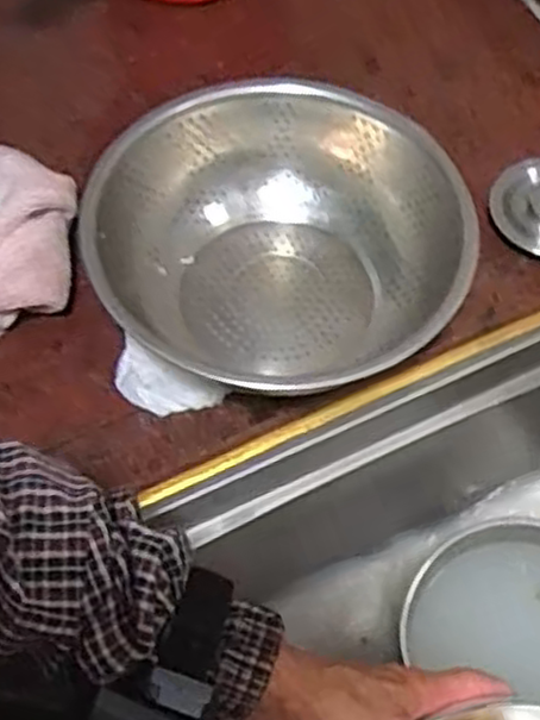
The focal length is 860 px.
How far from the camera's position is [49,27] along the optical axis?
79.3cm

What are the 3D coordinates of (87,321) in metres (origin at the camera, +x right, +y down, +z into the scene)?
(-0.129, -0.025, 0.611)

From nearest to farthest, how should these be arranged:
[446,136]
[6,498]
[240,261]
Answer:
[6,498] → [240,261] → [446,136]

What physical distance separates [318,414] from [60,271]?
0.680ft

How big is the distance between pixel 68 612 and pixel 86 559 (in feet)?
0.076

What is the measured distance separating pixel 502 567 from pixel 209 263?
1.031ft

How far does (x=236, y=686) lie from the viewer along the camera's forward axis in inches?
14.48

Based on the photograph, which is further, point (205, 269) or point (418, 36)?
point (418, 36)

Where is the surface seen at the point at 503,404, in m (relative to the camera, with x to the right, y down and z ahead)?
(0.166, 0.032, 0.607)

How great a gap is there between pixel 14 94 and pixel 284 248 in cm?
29.5

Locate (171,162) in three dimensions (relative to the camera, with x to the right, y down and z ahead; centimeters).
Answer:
(-6.8, -13.4, 61.1)

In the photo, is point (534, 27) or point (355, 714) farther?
point (534, 27)

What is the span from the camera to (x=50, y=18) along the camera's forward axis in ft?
2.611

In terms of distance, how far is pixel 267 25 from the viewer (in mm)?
758

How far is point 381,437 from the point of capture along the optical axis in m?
0.584

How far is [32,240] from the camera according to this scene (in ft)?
1.965

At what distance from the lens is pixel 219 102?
60.9cm

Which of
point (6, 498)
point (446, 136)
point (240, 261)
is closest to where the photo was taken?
point (6, 498)

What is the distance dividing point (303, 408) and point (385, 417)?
0.059 m

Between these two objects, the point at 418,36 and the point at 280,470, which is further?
the point at 418,36

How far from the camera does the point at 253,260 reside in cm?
62.1

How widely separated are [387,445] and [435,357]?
0.224ft

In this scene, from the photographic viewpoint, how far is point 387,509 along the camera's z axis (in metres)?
0.685
